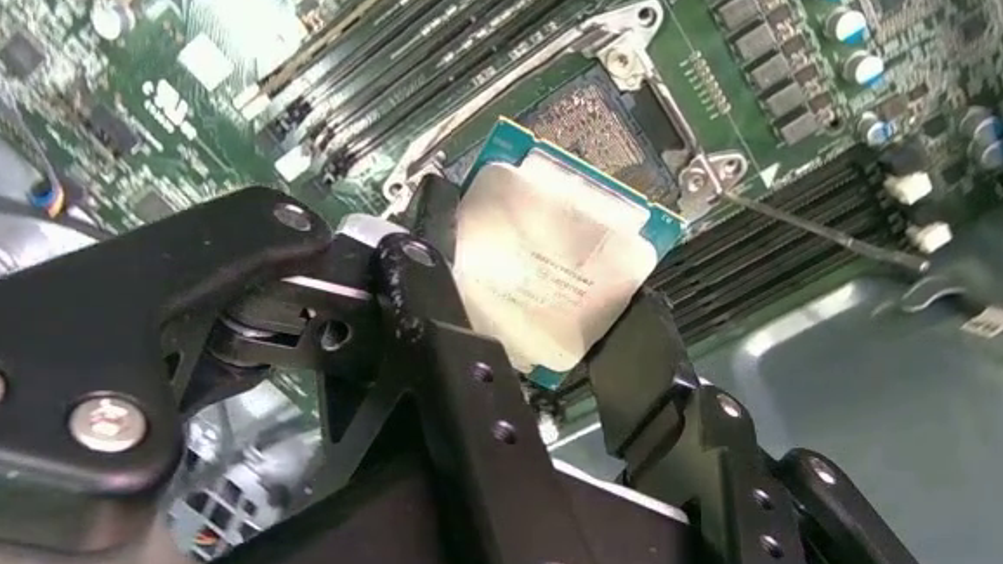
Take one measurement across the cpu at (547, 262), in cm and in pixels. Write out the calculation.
True size ≈ 4.2 cm
Opposite edges: (457, 210), (625, 308)
Size in the image = √((625 - 457)² + (308 - 210)²) = 194 px
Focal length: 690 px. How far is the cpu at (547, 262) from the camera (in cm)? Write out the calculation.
Depth = focal length · true size / size in the image = 690 · 4.2 / 194 = 14.9 cm
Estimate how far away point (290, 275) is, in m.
0.10
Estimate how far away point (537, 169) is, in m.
0.14
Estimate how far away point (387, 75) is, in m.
0.21
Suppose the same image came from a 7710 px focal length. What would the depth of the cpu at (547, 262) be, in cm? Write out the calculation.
Depth = focal length · true size / size in the image = 7710 · 4.2 / 194 = 166.9 cm
